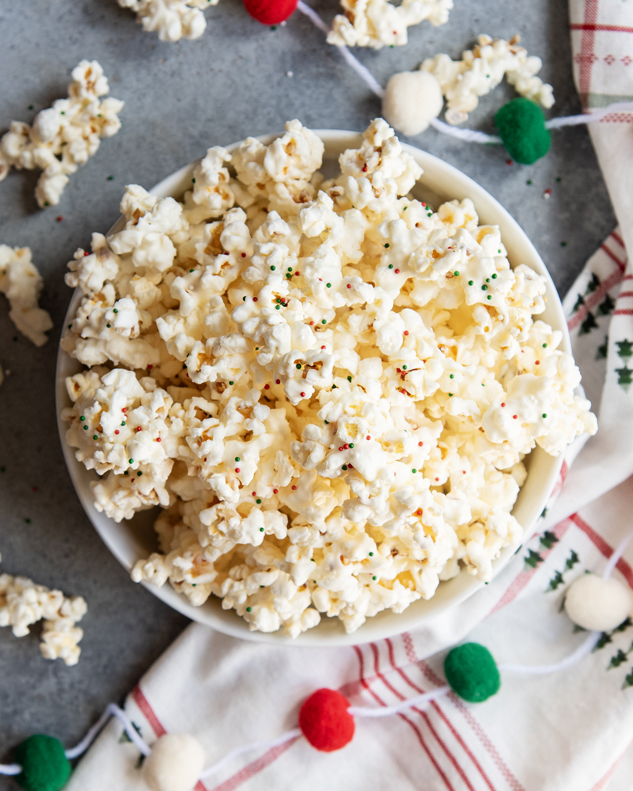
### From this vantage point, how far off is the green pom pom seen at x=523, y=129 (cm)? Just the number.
46.5

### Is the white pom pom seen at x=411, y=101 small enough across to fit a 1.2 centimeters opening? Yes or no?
No

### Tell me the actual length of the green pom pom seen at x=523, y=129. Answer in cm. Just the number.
2.8

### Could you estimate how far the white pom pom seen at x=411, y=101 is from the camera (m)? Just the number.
0.463

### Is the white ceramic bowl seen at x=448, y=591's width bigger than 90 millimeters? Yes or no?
Yes

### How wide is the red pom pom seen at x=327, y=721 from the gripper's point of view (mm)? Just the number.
23

